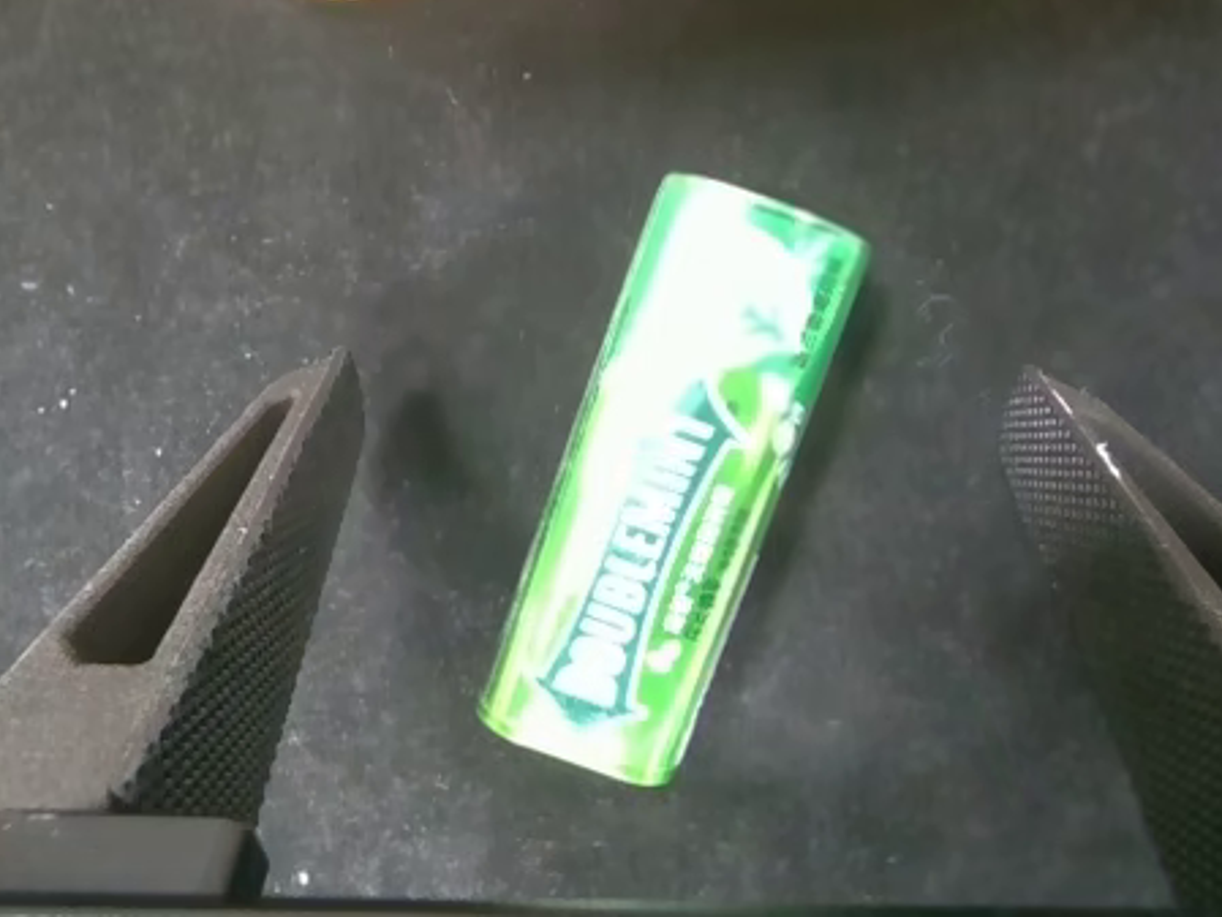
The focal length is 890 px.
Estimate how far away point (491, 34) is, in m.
0.131
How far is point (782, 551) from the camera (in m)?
0.136
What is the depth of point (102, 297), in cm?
13.7
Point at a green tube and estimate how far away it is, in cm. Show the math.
Pixel: (744, 278)
Opposite edges: (563, 757), (773, 203)
Apparent size = sqrt((773 - 563)^2 + (757 - 203)^2) = 592 px
Real size ≈ 7.8 cm
Distance from the camera = focal length * real size / apparent size = 890 * 7.8 / 592 = 11.7 cm
